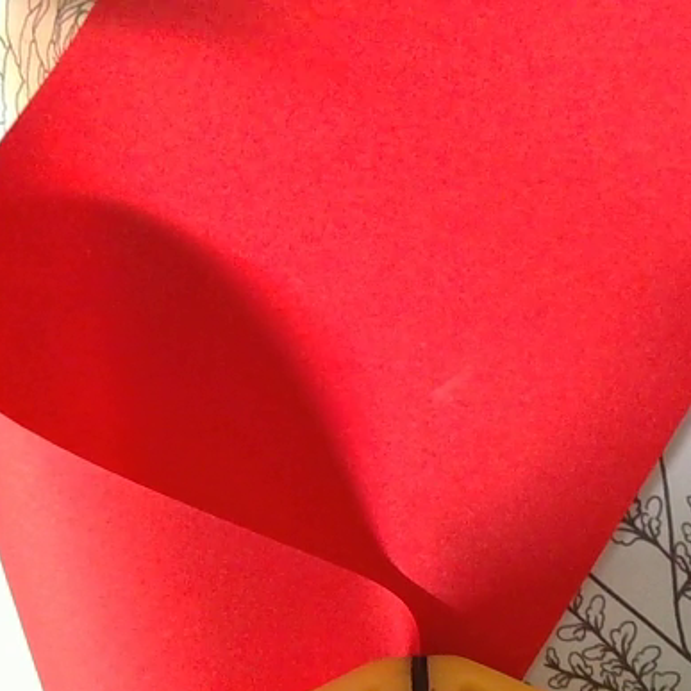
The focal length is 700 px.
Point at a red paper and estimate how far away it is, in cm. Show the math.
Position in the image: (331, 304)
Opposite edges: (21, 118), (632, 491)
Span in pixels = √((632 − 21)² + (491 − 118)²) = 716 px
Actual span ≈ 9.8 cm
Depth = focal length × actual span ÷ span in pixels = 700 × 9.8 ÷ 716 = 9.6 cm
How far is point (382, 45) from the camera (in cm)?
8.5
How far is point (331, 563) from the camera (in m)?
0.091
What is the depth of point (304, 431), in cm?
9.3
